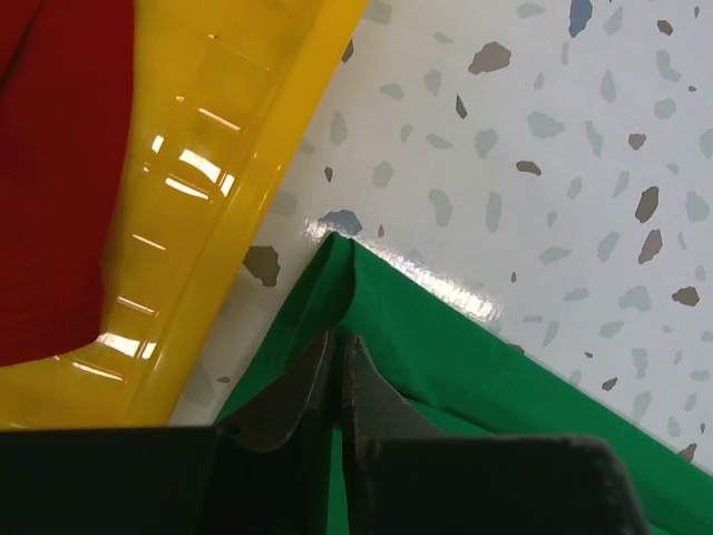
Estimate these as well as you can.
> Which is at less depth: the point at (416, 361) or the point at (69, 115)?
The point at (69, 115).
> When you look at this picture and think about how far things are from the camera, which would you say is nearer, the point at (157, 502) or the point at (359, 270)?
The point at (157, 502).
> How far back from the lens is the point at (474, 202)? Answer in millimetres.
205 mm.
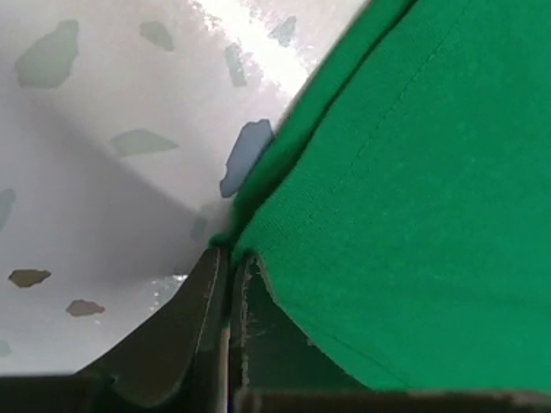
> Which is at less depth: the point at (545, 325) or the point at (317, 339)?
The point at (317, 339).
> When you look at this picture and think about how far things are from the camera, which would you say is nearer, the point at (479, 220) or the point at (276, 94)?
The point at (276, 94).
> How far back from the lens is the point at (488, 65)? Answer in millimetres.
153 mm.
